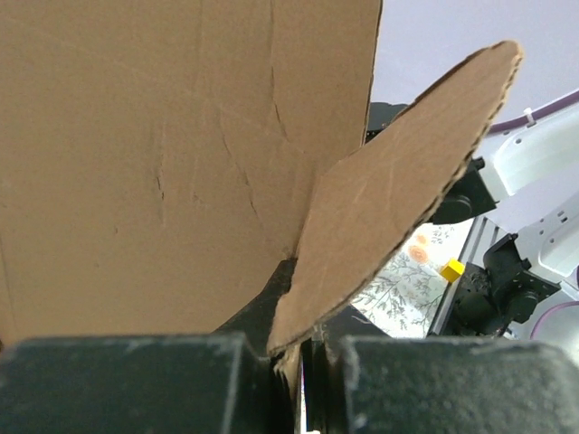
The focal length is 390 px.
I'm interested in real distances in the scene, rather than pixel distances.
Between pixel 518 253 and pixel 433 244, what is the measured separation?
20.8cm

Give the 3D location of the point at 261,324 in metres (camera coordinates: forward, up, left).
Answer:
(0.084, -0.023, 0.006)

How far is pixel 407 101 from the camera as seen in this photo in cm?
78.6

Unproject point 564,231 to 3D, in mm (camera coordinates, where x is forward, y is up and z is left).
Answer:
(413, -16, -306)

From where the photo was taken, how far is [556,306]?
64.9cm

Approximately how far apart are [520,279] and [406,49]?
497 mm

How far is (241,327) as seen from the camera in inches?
3.27

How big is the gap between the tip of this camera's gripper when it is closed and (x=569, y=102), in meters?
0.336

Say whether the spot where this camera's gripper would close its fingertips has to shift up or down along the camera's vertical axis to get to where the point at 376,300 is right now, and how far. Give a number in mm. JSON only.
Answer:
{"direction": "down", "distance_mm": 95}

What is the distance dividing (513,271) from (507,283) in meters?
0.017

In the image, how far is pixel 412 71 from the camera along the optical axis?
0.756 m

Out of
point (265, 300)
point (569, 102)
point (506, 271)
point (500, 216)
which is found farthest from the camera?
point (500, 216)

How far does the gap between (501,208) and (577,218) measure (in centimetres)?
39.9

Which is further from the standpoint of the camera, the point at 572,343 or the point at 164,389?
the point at 572,343

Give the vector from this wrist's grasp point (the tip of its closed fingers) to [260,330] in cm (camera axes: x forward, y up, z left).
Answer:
(-6.8, -0.3, 1.2)

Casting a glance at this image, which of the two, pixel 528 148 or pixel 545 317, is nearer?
pixel 528 148

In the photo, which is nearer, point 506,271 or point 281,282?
point 281,282

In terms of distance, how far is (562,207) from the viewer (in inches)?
16.82

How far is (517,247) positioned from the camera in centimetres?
46.4

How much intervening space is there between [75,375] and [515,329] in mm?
691

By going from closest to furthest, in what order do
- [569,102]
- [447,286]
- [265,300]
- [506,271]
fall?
[265,300], [569,102], [506,271], [447,286]

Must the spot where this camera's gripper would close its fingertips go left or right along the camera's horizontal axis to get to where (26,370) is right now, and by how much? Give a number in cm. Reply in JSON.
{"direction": "left", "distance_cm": 2.8}

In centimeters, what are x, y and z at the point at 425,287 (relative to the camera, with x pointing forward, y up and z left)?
(58.3, -10.9, -20.9)

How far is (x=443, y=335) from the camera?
1.698 ft

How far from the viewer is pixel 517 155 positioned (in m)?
0.354

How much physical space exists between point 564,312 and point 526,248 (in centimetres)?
32.9

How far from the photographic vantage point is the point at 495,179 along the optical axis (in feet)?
1.199
